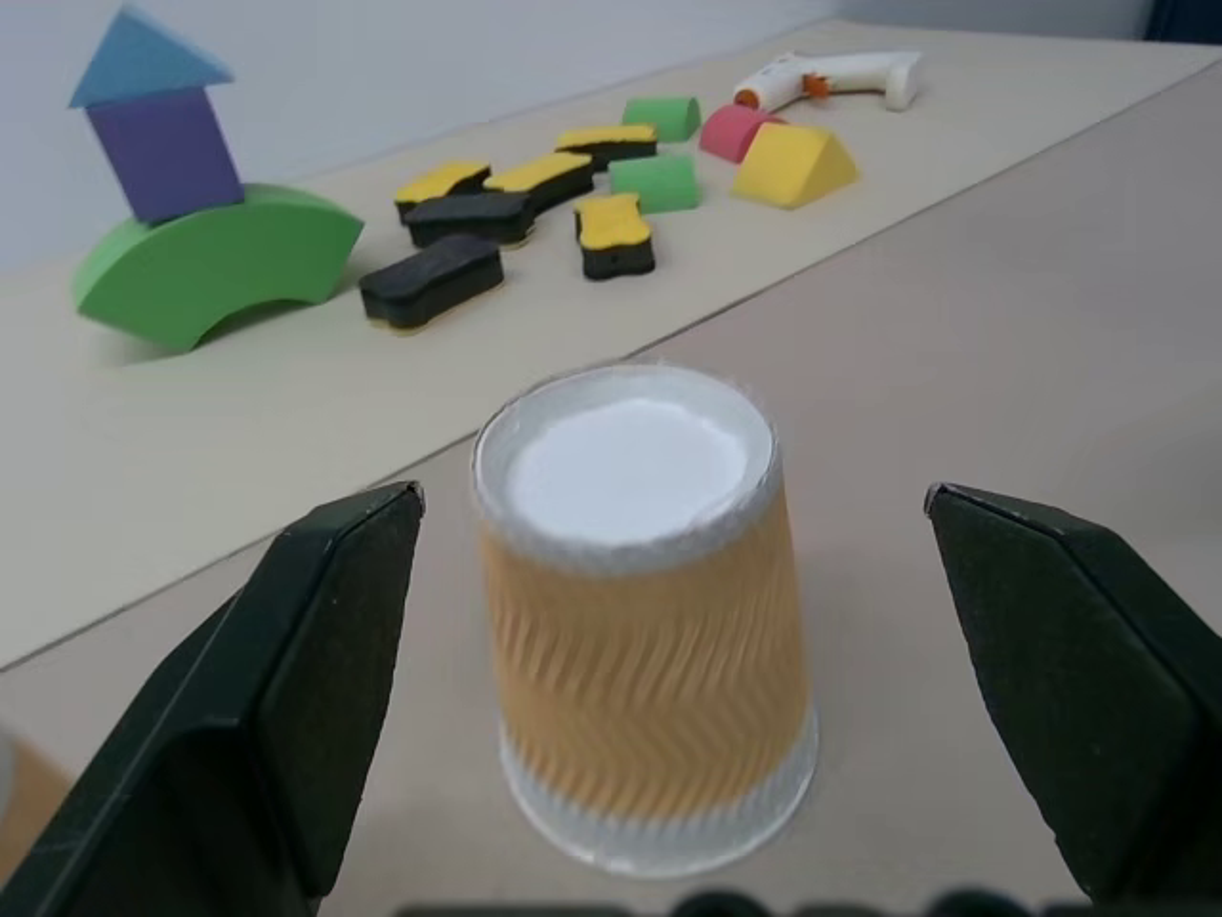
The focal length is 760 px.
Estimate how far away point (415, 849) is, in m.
0.156
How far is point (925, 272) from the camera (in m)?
0.340
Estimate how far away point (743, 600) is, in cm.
12.5
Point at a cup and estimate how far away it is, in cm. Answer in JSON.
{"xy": [640, 612], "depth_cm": 11.9}
